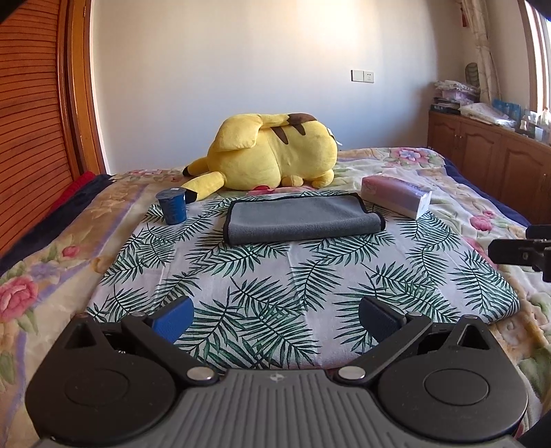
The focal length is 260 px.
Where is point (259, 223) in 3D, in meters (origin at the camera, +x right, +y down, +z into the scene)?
(-0.033, -0.027, 0.456)

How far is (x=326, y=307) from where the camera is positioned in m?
0.295

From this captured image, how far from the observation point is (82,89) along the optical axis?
1095mm

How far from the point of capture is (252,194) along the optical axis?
65.6 cm

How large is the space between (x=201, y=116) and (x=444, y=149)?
5.454ft

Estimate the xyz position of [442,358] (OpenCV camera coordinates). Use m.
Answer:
(0.049, 0.035, 0.059)

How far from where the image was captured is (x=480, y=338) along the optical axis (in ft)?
0.221

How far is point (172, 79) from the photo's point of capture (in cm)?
130.7

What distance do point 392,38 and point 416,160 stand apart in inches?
44.93

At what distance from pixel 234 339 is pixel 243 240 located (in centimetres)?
19.1

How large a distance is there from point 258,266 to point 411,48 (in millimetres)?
1913

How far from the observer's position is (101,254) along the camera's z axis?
1.404 feet

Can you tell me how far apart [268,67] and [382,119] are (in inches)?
33.44

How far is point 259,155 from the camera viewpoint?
651 millimetres

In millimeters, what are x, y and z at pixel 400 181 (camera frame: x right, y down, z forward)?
(267, -126, 508)

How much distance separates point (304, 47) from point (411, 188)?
4.481 feet

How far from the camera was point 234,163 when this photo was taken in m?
0.640

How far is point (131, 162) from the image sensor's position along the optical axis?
156.1cm

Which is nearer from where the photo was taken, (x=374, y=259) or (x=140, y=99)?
(x=374, y=259)

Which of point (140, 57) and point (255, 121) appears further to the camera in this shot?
point (140, 57)

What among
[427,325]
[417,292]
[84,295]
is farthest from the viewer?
[84,295]

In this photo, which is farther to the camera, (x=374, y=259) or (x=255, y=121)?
(x=255, y=121)

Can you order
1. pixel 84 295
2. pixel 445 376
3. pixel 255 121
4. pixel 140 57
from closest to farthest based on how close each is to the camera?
pixel 445 376, pixel 84 295, pixel 255 121, pixel 140 57
